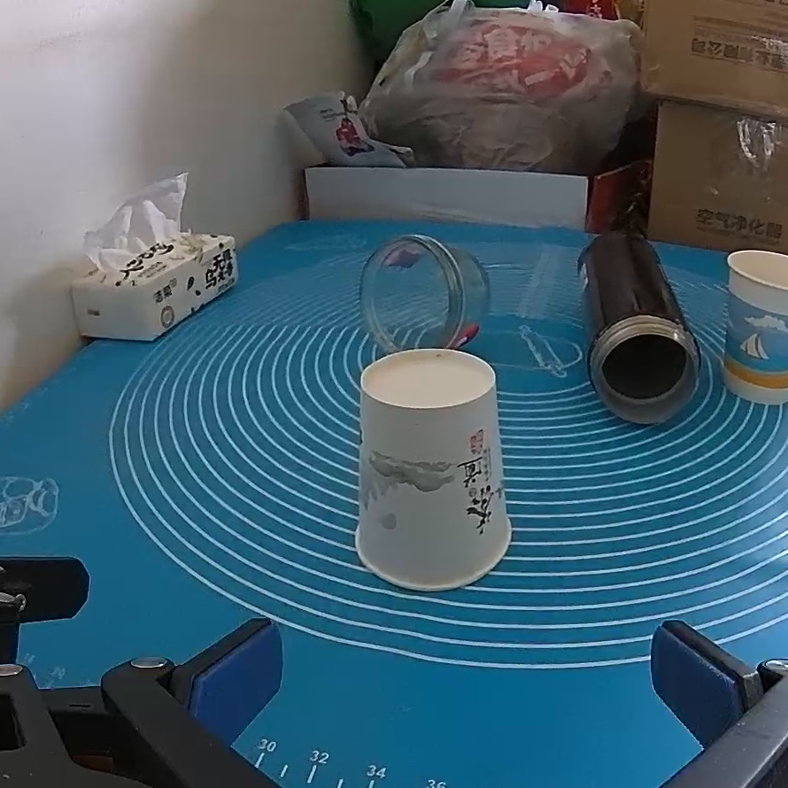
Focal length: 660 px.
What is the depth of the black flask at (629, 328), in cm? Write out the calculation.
Physical size ≈ 5.2 cm
Opposite edges: (592, 331), (686, 324)
Size in the image = sqrt((686 - 592)^2 + (331 - 324)^2) = 94 px
Distance from the camera = focal length * physical size / size in the image = 660 * 5.2 / 94 = 36.5 cm
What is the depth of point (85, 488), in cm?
30.7
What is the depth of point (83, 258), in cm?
45.2
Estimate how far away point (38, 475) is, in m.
0.315
